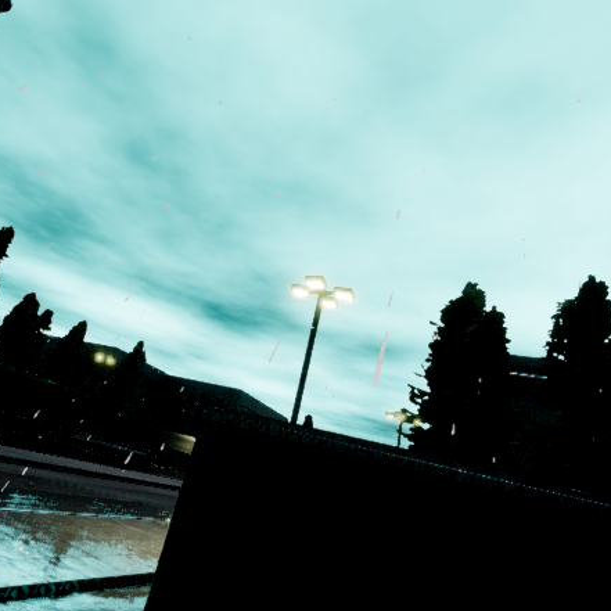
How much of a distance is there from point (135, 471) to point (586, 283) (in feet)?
129

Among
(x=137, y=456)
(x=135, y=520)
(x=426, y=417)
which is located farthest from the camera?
(x=137, y=456)

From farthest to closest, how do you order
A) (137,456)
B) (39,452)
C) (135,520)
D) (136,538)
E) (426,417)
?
1. (137,456)
2. (39,452)
3. (426,417)
4. (135,520)
5. (136,538)

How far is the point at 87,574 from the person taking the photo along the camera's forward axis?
9655 millimetres

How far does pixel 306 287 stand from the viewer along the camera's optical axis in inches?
696

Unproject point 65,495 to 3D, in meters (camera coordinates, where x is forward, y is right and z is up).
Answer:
(19.92, -10.94, -8.55)

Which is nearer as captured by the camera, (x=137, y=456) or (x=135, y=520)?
(x=135, y=520)

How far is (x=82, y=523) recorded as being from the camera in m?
14.2

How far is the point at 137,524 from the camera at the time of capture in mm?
16960

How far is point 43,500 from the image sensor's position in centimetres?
1717

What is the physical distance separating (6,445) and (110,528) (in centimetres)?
2247

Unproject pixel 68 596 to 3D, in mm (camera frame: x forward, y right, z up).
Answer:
(8816, -4692, -5674)

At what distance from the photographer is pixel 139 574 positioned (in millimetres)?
10921

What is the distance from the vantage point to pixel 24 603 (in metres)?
7.82

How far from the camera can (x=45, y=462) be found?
90.4 feet

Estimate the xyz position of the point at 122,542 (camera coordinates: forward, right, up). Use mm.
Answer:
(13432, -5526, -7018)

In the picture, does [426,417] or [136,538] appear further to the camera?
[426,417]

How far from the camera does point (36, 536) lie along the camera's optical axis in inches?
437

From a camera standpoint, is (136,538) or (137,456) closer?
(136,538)

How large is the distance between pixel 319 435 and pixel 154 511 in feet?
69.9

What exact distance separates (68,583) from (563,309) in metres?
20.4

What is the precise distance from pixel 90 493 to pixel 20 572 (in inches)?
624

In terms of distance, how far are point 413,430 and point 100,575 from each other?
1859 cm
